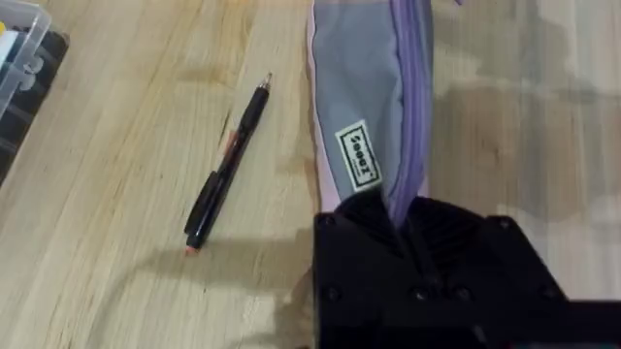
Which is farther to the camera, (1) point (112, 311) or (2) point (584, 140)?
(2) point (584, 140)

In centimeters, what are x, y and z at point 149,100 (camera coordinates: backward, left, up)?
(-27.0, 12.1, 6.0)

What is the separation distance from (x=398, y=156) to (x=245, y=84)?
15.2 centimetres

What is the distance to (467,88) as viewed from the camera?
0.292 m

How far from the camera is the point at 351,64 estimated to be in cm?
20.9

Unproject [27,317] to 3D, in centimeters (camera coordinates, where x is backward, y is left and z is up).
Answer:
(-21.9, 17.3, -8.6)

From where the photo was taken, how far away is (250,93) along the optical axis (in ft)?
0.909

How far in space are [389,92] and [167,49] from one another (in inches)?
7.60

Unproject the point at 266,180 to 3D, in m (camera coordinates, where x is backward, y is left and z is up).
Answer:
(-0.256, 0.030, -0.002)

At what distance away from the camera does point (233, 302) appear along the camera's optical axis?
229 mm

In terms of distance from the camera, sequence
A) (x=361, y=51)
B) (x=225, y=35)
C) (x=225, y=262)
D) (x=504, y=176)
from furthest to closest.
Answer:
(x=225, y=35) → (x=504, y=176) → (x=225, y=262) → (x=361, y=51)

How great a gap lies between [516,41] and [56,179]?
15.13 inches

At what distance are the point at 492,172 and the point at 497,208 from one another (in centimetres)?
2.9

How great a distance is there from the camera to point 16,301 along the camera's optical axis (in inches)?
8.72

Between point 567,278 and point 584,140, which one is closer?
point 567,278

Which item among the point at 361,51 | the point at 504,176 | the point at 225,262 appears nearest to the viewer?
the point at 361,51

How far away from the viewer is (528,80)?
299mm

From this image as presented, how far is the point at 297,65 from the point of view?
0.946 ft

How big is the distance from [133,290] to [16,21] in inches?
7.98

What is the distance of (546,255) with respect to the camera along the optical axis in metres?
0.252

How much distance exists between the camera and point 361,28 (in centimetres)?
20.5

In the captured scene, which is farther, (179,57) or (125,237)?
(179,57)

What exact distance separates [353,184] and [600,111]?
0.237 m
